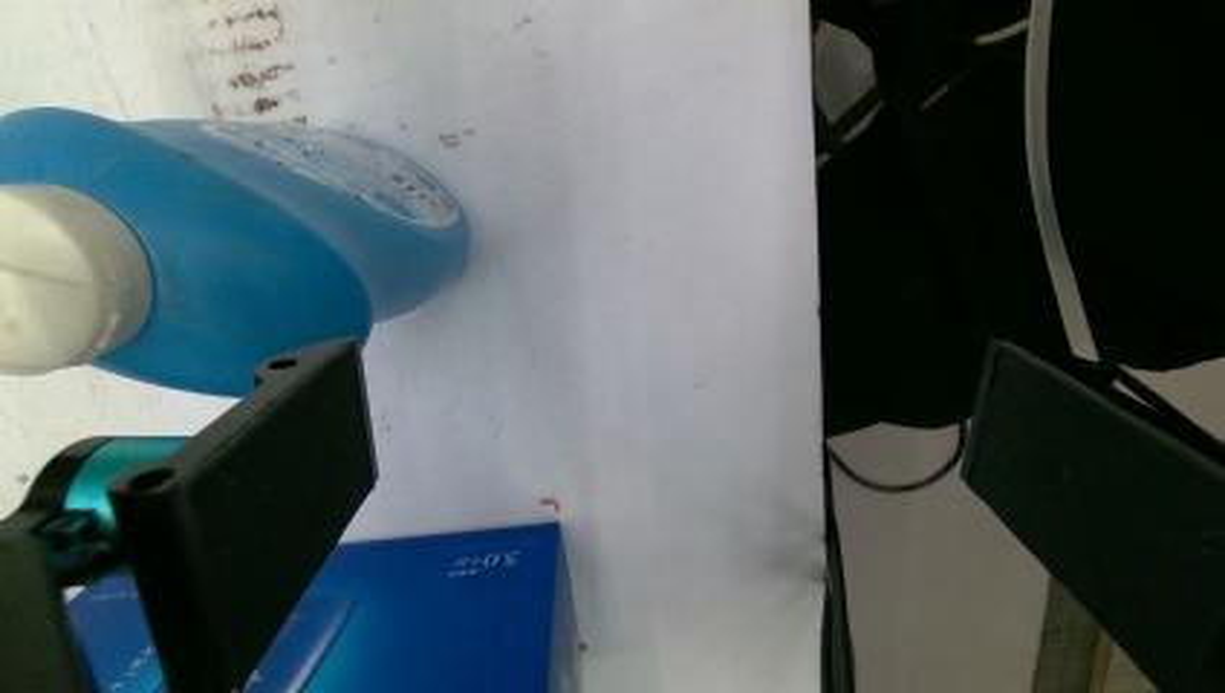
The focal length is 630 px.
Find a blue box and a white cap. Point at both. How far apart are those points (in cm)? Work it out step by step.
Blue box: pixel (431, 613), depth ≈ 27.7 cm
White cap: pixel (73, 267), depth ≈ 10.2 cm
Offset across the image ≈ 13.2 cm
Depth offset = 27.7 − 10.2 = 17.5 cm
Straight-line distance = √(offset across the image² + depth offset²) = √(13.2² + 17.5²) = 21.9 cm
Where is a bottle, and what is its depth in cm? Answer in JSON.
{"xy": [215, 243], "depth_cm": 12.5}
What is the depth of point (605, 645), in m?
0.361
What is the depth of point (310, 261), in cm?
14.0
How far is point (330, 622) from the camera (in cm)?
27.5
